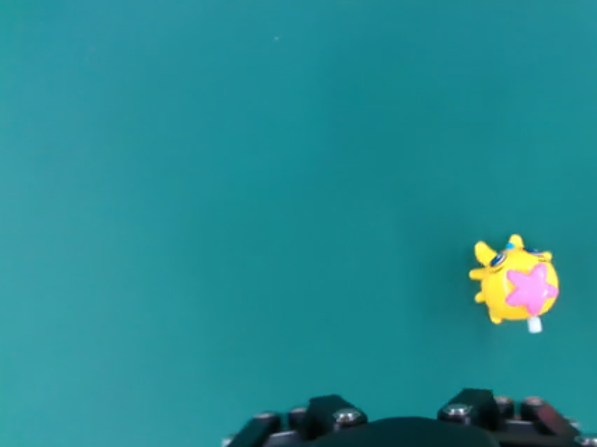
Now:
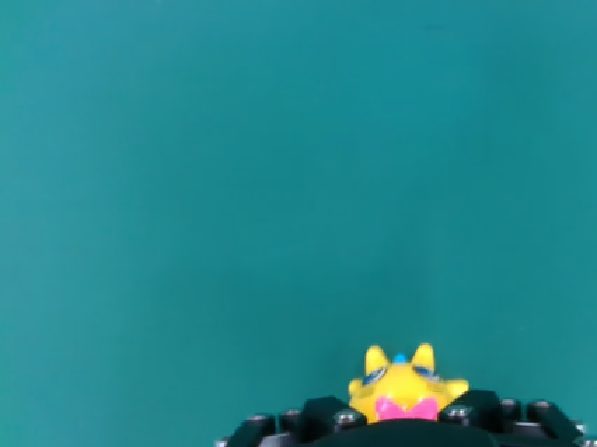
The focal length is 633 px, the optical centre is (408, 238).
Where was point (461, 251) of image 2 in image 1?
[538, 148]
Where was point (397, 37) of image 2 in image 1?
[448, 11]
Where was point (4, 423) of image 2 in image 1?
[274, 356]
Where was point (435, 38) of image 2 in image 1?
[475, 4]
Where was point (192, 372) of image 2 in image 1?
[386, 283]
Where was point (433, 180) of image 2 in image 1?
[505, 105]
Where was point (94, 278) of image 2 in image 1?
[299, 244]
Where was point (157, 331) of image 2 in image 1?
[354, 265]
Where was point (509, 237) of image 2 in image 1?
[568, 128]
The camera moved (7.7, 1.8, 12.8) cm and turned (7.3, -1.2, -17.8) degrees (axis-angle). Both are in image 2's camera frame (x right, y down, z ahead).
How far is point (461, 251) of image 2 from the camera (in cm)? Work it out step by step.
Match in image 1: (538, 148)
Lens distortion: small
Without the rotation = (538, 148) rotated by (-7.3, 1.2, 17.8) degrees = (560, 274)
Parallax in x = 560 - 461 = 99 px
Pixels from centre = 560 - 408 = 152 px
Depth = (focal length × move right - pixels from centre × move ahead) / parallax = (633 × 7.7 - 152 × 12.8) / 99 = (4874.1 - 1945.6) / 99 = 2928.5 / 99 = 29.6 cm
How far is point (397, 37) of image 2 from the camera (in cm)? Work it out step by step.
Match in image 1: (448, 11)
Lens distortion: small
Without the rotation = (448, 11) rotated by (-7.3, 1.2, 17.8) degrees = (513, 121)
Parallax in x = 513 - 397 = 116 px
Pixels from centre = 513 - 408 = 105 px
Depth = (focal length × move right - pixels from centre × move ahead) / parallax = (633 × 7.7 - 105 × 12.8) / 116 = (4874.1 - 1344) / 116 = 3530.1 / 116 = 30.4 cm
